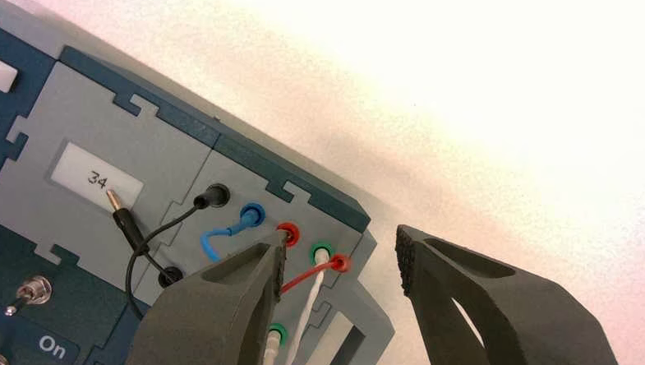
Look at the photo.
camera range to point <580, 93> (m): 0.285
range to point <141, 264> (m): 0.202
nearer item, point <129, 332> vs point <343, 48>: point <129, 332>
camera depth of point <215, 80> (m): 0.279
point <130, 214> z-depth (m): 0.197
